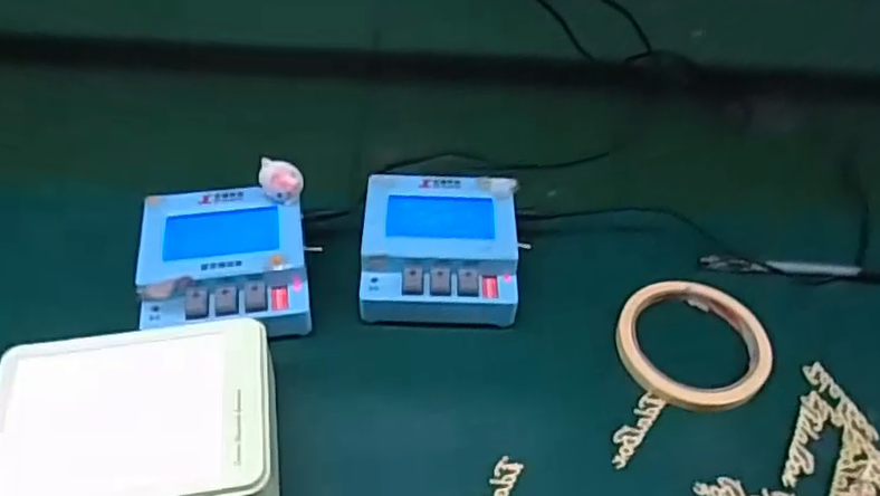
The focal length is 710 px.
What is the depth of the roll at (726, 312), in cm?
46.0
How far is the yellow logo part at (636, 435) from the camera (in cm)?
42.3
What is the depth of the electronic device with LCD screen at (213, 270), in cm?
45.9
